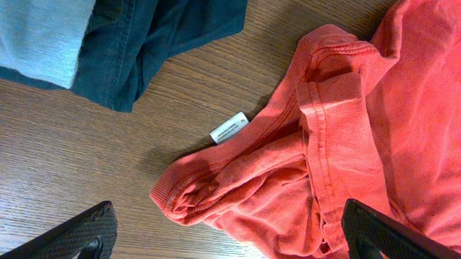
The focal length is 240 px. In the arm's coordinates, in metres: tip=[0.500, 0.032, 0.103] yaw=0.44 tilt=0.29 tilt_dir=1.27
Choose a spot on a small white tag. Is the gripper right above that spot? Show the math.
Small white tag: at (231, 126)
Where the gripper would land: (205, 139)
Error right in the image: about 0.021 m
Error up in the image: about 0.010 m
Image right, in the arm's axes = (cos(yaw), sin(yaw)) = (cos(0.44), sin(0.44)) = (0.905, 0.426)
Image up, in the arm's axes = (-sin(yaw), cos(yaw)) = (-0.426, 0.905)
Move = error right * image right + error up * image up = 0.021 * (0.905, 0.426) + 0.010 * (-0.426, 0.905) = (0.015, 0.018) m
New position = tip + move = (0.500, 0.032) + (0.015, 0.018) = (0.515, 0.050) m
Distance to move = sqrt(0.015^2 + 0.018^2) = 0.023 m
Lined up (within 0.02 m)? 0.023 >= 0.02, so no
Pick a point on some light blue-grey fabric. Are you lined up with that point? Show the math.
Light blue-grey fabric: at (42, 24)
Where the gripper would land: (205, 139)
Error right in the image: about -0.074 m
Error up in the image: about 0.075 m
Image right, in the arm's axes = (cos(yaw), sin(yaw)) = (cos(0.44), sin(0.44)) = (0.905, 0.426)
Image up, in the arm's axes = (-sin(yaw), cos(yaw)) = (-0.426, 0.905)
Move = error right * image right + error up * image up = -0.074 * (0.905, 0.426) + 0.075 * (-0.426, 0.905) = (-0.099, 0.036) m
New position = tip + move = (0.500, 0.032) + (-0.099, 0.036) = (0.401, 0.068) m
Distance to move = sqrt((-0.099)^2 + 0.036^2) = 0.105 m
Lined up (within 0.02 m)? 0.105 >= 0.02, so no
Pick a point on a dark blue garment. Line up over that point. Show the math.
Dark blue garment: at (160, 28)
Where the gripper would land: (205, 139)
Error right in the image: about -0.029 m
Error up in the image: about 0.081 m
Image right, in the arm's axes = (cos(yaw), sin(yaw)) = (cos(0.44), sin(0.44)) = (0.905, 0.426)
Image up, in the arm's axes = (-sin(yaw), cos(yaw)) = (-0.426, 0.905)
Move = error right * image right + error up * image up = -0.029 * (0.905, 0.426) + 0.081 * (-0.426, 0.905) = (-0.061, 0.061) m
New position = tip + move = (0.500, 0.032) + (-0.061, 0.061) = (0.439, 0.093) m
Distance to move = sqrt((-0.061)^2 + 0.061^2) = 0.086 m
Lined up before moving (within 0.02 m)? 0.086 >= 0.02, so no
